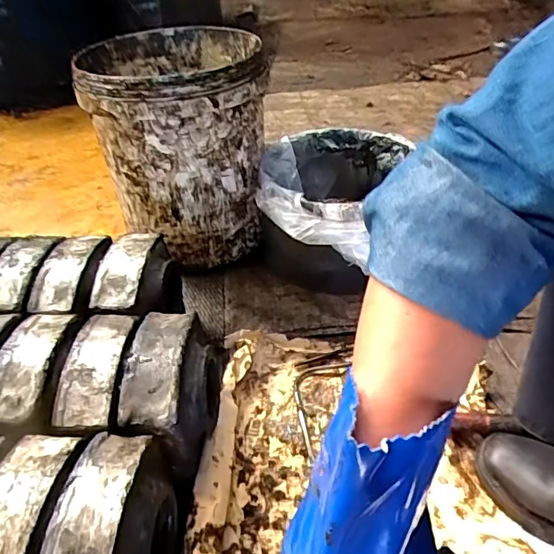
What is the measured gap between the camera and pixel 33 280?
650mm

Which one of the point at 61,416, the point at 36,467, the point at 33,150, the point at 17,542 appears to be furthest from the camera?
the point at 33,150

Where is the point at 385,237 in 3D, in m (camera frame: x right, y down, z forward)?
(0.062, -0.022, 0.284)

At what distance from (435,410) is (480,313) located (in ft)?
0.188

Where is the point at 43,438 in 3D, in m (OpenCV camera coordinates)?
(-0.232, 0.160, 0.494)

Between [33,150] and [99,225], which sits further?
[33,150]

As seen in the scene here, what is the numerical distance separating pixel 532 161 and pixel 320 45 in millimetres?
1472

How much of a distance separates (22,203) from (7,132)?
0.360 m

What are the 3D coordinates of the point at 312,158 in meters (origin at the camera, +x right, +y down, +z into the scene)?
(0.067, -0.224, 0.939)

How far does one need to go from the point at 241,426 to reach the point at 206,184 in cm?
37.0

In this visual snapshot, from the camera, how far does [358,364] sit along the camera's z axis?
11.03 inches

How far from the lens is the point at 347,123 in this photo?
1292mm

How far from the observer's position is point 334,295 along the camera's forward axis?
849 mm

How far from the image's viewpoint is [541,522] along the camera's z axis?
54.7 centimetres

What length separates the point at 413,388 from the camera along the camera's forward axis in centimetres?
26.3

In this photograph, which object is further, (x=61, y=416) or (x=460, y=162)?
(x=61, y=416)

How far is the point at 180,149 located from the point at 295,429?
0.434 meters

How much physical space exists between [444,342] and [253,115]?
1.976 feet

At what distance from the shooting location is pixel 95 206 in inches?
41.93

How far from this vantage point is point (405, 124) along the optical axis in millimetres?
1256

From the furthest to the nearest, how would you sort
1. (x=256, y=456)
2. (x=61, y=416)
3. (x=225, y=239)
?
1. (x=225, y=239)
2. (x=256, y=456)
3. (x=61, y=416)

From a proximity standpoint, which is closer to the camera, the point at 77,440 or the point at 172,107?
the point at 77,440

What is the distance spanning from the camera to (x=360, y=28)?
5.175ft
